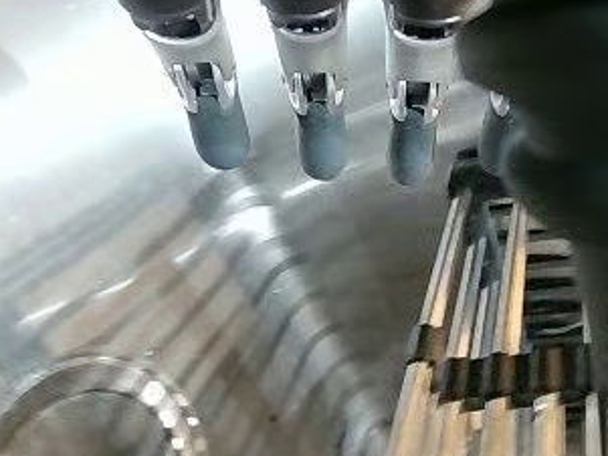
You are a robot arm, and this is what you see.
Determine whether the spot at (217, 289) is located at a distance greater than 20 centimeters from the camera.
Yes.

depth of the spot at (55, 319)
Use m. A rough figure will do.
Approx. 0.30 meters.

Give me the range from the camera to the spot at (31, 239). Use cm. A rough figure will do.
Approx. 30 centimeters.

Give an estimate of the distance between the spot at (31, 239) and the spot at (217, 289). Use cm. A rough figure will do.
Approx. 12 centimeters.

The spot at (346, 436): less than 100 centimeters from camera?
Yes.

